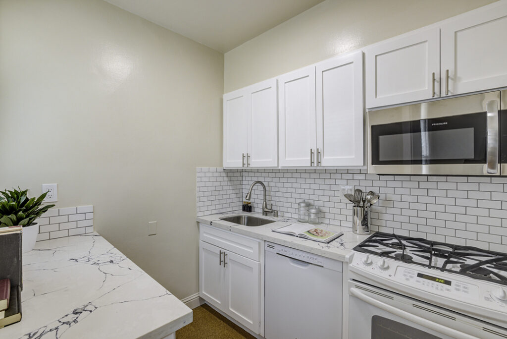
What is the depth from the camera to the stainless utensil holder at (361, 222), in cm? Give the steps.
Edges: (362, 206), (361, 235)
True size across the line of sight ~ 21.5 cm
Size in pixels = sqrt((362 - 361)**2 + (235 - 206)**2) = 29 px
Focal length ~ 240 px
Depth = focal length * true size / size in pixels = 240 * 21.5 / 29 = 177.9 cm
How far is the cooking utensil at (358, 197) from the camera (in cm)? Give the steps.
Edges: (359, 188), (356, 206)
True size across the line of sight ~ 13.5 cm
Size in pixels = sqrt((359 - 356)**2 + (206 - 188)**2) = 18 px
Depth = focal length * true size / size in pixels = 240 * 13.5 / 18 = 180.0 cm
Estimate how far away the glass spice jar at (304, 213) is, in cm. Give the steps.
Edges: (304, 201), (304, 222)
True size across the line of sight ~ 19.6 cm
Size in pixels = 222 - 201 = 21 px
Depth = focal length * true size / size in pixels = 240 * 19.6 / 21 = 224.0 cm
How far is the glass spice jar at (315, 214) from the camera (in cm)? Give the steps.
Edges: (314, 205), (314, 224)
True size across the line of sight ~ 16.5 cm
Size in pixels = 224 - 205 = 19 px
Depth = focal length * true size / size in pixels = 240 * 16.5 / 19 = 208.4 cm
